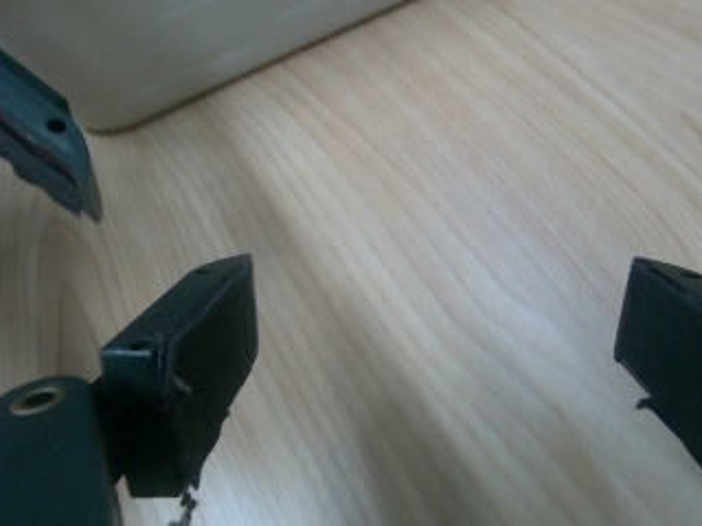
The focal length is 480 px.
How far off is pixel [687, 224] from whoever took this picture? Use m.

0.141

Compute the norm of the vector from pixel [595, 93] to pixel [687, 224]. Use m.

0.067

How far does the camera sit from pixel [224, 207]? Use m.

0.186

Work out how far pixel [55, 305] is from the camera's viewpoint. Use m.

0.176

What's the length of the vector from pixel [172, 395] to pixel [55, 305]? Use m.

0.138

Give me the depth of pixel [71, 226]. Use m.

0.196

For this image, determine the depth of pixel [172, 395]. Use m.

0.064

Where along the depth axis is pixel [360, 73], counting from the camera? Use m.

0.214

